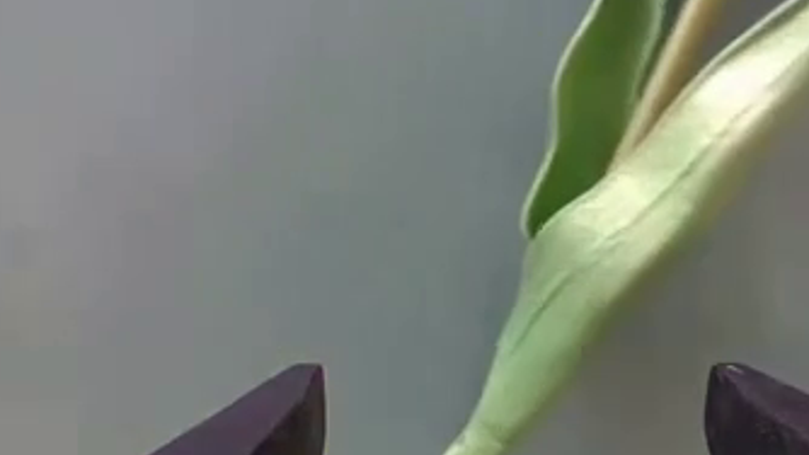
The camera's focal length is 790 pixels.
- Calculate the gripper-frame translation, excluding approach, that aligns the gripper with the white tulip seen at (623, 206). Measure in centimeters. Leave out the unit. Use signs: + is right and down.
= (+1.0, -2.9)
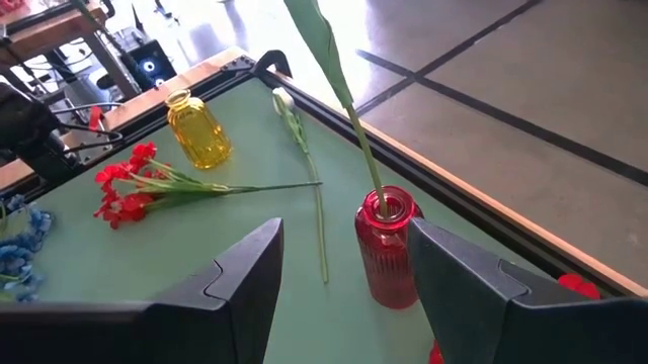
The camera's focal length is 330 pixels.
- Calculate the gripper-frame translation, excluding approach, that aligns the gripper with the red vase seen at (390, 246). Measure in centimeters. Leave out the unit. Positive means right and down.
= (+3.6, +6.7)
